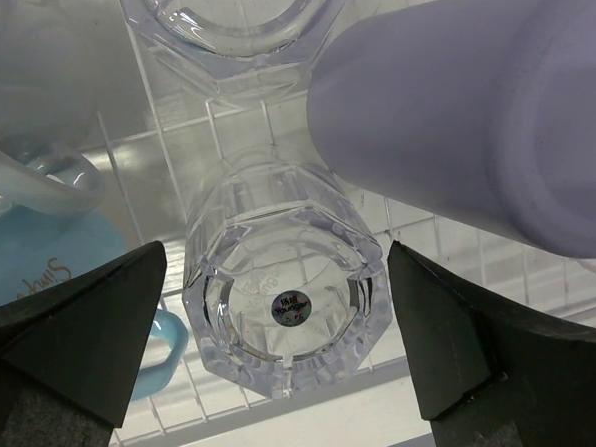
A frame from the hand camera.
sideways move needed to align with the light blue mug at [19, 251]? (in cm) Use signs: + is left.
+8.7
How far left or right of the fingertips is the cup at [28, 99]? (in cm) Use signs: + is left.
+8.5
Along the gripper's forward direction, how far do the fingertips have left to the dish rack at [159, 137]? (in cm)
9.6
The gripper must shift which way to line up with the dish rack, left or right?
left
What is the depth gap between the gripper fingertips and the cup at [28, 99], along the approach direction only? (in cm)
3.1
